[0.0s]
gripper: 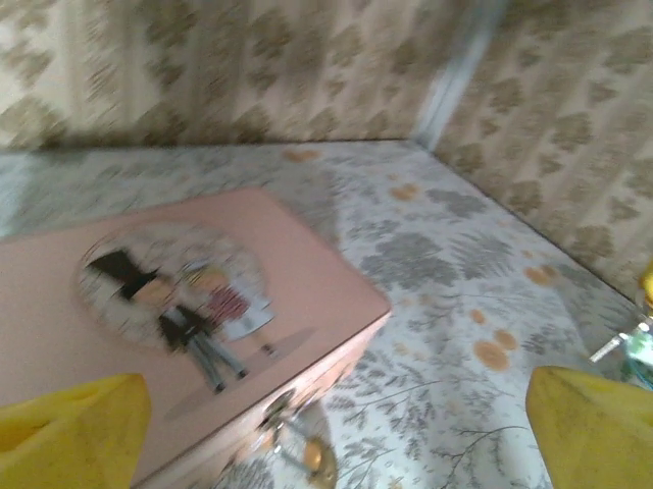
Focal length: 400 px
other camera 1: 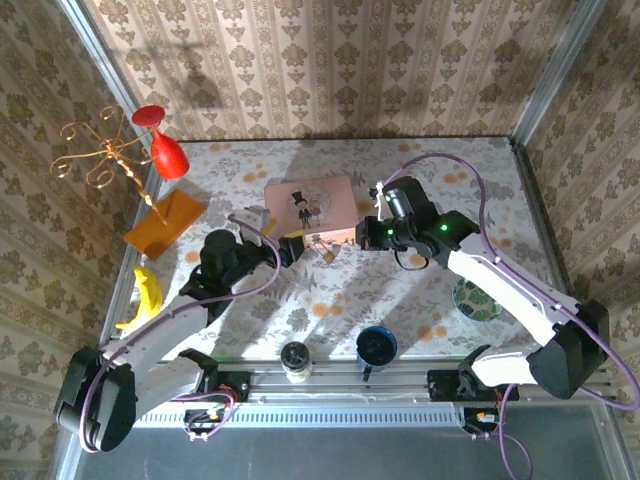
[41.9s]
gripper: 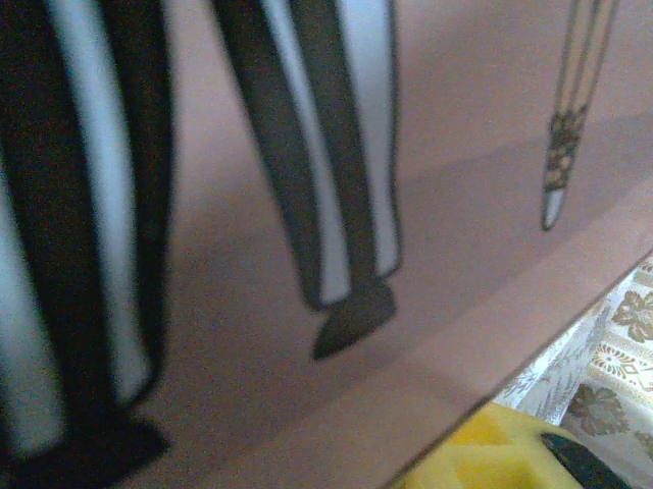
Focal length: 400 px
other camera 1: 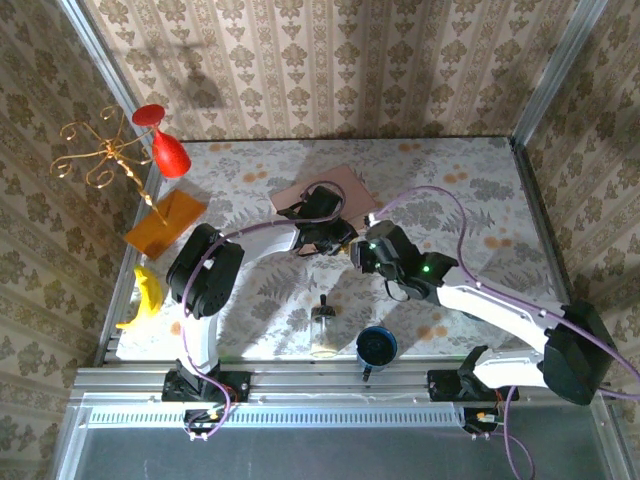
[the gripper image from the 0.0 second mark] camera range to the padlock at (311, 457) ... 26 centimetres.
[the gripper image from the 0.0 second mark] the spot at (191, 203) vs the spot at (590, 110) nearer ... The spot at (191, 203).
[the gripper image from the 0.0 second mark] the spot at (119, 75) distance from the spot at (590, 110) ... 71 centimetres.
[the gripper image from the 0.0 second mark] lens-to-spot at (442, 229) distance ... 60 centimetres.
